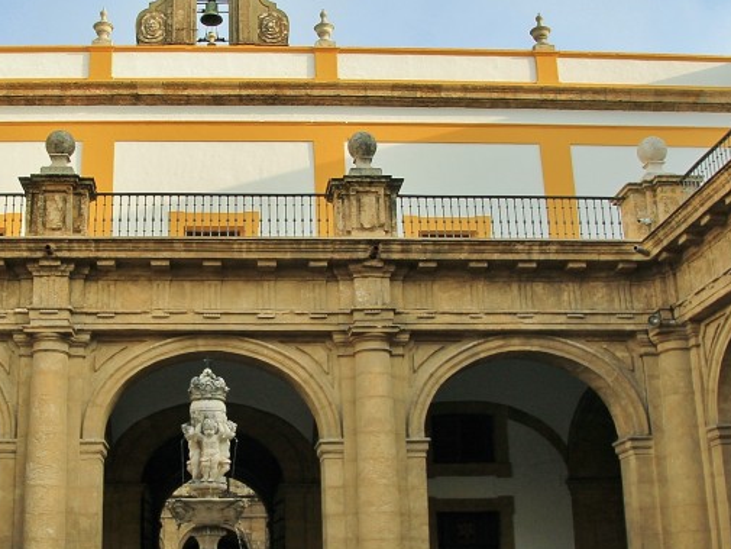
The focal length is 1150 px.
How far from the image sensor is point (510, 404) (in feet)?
60.9

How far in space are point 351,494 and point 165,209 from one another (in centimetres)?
563

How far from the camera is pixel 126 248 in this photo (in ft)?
46.4

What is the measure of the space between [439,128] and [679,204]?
5355mm

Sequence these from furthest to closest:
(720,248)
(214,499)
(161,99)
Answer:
1. (161,99)
2. (720,248)
3. (214,499)

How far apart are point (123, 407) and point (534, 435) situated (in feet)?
21.5

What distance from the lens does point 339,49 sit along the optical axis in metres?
19.2

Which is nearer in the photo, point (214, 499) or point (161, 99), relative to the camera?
point (214, 499)

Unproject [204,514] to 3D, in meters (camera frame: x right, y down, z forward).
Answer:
(-1.26, 1.88, 8.94)

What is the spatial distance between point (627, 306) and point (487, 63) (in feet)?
19.8

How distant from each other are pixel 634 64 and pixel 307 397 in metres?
9.10

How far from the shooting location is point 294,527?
1741 centimetres

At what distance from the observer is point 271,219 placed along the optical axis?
16.3m

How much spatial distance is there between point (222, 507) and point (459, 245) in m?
6.50

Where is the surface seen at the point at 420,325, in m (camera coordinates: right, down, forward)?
(0.68, 0.64, 14.63)

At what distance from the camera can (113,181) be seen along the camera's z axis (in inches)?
696

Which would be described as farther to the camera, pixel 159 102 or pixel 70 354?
pixel 159 102

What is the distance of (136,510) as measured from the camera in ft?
56.5

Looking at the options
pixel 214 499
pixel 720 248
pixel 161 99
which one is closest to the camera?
pixel 214 499

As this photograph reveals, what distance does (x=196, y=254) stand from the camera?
14238mm

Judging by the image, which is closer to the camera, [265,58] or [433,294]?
[433,294]

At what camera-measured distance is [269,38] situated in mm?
20291

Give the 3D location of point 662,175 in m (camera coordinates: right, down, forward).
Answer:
(3.79, -1.26, 15.32)
